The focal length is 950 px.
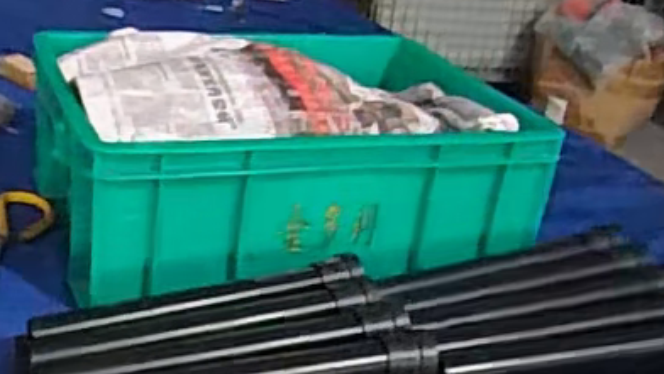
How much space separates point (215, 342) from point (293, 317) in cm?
6.2

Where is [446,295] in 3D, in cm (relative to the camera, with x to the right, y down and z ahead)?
(8.4, 8.0, 71.3)

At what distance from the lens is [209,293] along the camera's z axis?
2.151 feet

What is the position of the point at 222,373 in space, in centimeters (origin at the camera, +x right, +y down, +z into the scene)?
(-6.8, 11.6, 58.8)

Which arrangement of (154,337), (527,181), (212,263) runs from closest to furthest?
(154,337), (212,263), (527,181)

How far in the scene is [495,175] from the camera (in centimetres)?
77.5

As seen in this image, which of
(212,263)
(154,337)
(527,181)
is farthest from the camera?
(527,181)

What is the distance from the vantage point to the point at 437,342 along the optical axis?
26.01 inches

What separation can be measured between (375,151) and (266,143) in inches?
3.51

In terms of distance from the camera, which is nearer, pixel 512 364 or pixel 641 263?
pixel 512 364

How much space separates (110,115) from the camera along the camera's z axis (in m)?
0.710

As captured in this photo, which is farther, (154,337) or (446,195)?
(446,195)

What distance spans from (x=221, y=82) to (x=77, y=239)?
173 mm

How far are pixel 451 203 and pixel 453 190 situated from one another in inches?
0.52

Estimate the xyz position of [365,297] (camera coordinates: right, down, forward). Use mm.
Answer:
(23, 78, 680)

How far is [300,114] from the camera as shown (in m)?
0.761

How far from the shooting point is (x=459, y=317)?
0.691 metres

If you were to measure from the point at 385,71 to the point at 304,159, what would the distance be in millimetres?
305

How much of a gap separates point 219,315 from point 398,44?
1.473 ft

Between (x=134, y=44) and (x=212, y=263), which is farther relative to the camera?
(x=134, y=44)

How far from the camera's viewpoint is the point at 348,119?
778 millimetres

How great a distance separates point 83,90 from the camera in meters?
0.718

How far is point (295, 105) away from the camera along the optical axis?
772 millimetres
